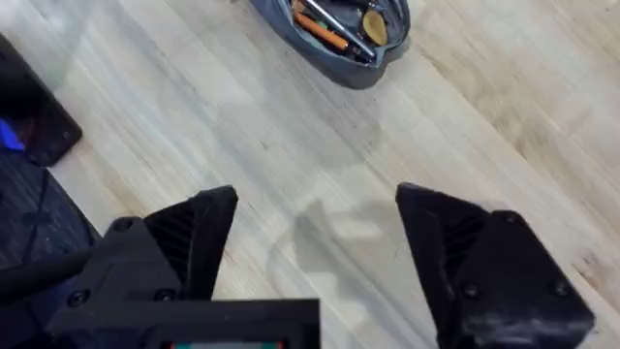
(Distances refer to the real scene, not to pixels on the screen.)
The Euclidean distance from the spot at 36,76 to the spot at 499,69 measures 23 inches.
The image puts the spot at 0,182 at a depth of 58 inches.
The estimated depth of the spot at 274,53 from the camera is 17 inches.
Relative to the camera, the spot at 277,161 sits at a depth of 17 inches.
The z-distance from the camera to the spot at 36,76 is 19 inches.
